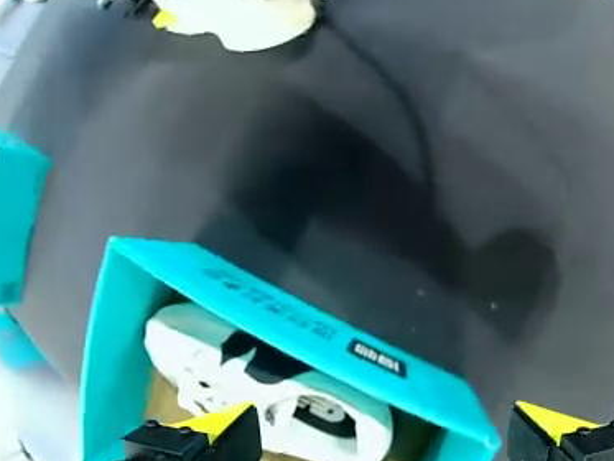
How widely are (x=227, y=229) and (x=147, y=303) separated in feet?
0.427

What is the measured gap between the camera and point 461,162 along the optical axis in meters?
0.350

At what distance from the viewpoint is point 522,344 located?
0.312m

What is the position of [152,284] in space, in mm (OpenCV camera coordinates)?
(-180, 54, 369)

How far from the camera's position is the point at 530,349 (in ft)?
1.013

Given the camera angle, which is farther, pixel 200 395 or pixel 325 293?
pixel 325 293

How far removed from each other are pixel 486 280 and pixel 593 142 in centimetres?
22.9

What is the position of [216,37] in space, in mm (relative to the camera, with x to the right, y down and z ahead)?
(-150, -289, 455)

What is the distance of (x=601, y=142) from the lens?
1.004 feet

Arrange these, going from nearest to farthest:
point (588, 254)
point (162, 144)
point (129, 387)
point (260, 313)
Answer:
point (260, 313) < point (588, 254) < point (129, 387) < point (162, 144)

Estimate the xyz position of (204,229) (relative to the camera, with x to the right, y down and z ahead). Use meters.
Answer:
(-0.127, -0.003, 0.420)

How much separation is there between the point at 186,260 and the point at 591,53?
570 mm

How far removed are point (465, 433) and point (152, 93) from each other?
1.883ft

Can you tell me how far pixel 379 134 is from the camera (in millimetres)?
376

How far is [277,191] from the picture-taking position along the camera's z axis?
0.399 meters

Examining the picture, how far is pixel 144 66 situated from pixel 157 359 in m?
0.446

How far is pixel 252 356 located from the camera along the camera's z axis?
0.997 feet

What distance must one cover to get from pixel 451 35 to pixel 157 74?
0.426m

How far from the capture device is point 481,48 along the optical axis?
356 millimetres

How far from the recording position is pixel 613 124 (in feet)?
0.992

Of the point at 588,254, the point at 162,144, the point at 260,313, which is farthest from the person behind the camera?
the point at 162,144

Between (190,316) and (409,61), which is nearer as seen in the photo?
(190,316)
